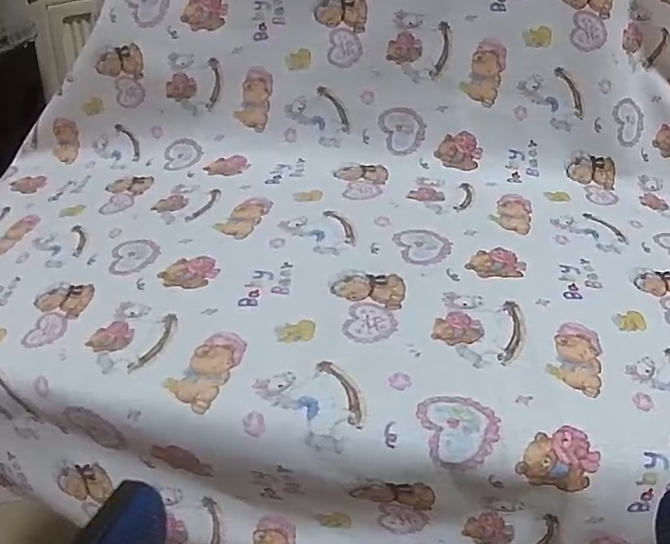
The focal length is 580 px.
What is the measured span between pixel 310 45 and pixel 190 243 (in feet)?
0.54

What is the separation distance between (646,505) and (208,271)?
24.4 centimetres

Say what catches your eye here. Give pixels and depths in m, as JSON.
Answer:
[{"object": "bear-print sheet", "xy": [380, 208], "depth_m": 0.357}]

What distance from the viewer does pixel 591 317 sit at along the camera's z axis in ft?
0.88

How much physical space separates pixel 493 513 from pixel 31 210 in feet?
1.18

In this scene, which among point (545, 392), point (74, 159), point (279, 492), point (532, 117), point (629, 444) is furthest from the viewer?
point (74, 159)

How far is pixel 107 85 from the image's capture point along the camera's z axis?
40.4 centimetres

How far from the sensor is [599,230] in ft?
1.10

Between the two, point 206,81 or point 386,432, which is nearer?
point 386,432

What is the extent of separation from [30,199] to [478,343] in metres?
0.34

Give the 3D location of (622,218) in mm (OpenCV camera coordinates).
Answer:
(187, -38, 348)

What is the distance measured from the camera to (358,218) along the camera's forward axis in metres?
0.35

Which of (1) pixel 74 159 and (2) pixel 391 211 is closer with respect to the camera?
(2) pixel 391 211

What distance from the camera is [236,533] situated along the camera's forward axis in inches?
10.75

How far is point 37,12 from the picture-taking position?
66.6 cm

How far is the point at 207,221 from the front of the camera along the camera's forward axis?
354 mm

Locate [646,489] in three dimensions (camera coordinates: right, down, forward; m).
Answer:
(0.124, 0.087, 0.197)

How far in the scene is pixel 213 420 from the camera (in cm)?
22.9
